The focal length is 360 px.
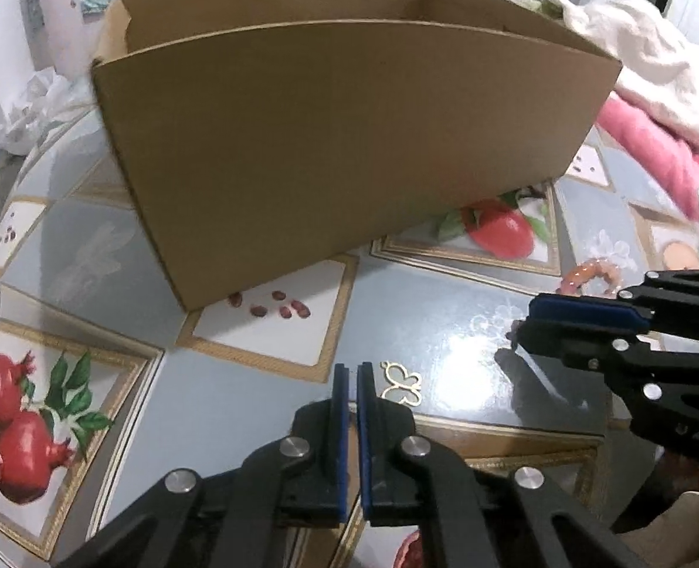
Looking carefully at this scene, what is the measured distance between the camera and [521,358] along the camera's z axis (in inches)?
5.75

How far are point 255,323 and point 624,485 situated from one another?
0.19 metres

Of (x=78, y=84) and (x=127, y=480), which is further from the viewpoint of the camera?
(x=78, y=84)

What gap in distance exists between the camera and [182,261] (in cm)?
11.7

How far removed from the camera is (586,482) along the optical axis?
113 mm

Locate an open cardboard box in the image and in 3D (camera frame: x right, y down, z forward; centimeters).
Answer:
(346,130), at (-0.1, -5.0, 10.9)

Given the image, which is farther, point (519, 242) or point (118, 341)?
point (519, 242)

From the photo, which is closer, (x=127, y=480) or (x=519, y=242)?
(x=127, y=480)

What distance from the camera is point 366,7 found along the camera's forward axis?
255 millimetres

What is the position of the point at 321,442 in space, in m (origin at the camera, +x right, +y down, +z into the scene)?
(-0.007, 0.039, 0.083)

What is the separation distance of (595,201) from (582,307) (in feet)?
0.50

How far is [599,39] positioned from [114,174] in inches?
25.74

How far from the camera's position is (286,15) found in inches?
9.08

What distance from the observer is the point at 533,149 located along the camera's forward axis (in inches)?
7.16

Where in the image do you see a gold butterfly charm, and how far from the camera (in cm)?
[402, 386], 13.4 cm

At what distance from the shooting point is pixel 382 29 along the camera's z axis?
3.21 inches

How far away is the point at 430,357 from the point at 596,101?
0.20 metres

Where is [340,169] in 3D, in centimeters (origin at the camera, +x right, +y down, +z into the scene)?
(-0.3, -4.0, 12.3)

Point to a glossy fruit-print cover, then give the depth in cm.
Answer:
(112,271), 14.9 cm

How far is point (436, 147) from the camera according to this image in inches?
5.48
